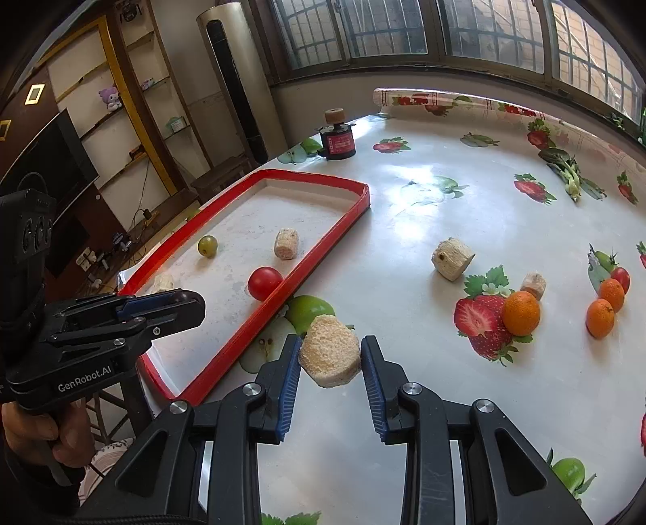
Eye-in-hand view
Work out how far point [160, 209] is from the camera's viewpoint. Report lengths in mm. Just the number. 1618
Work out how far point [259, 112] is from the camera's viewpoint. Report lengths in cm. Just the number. 156.0
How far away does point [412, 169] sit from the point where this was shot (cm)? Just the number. 34.1
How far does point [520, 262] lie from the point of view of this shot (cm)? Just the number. 19.6
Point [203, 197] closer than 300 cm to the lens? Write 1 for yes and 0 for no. 1
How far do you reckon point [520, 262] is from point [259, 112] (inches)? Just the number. 78.6
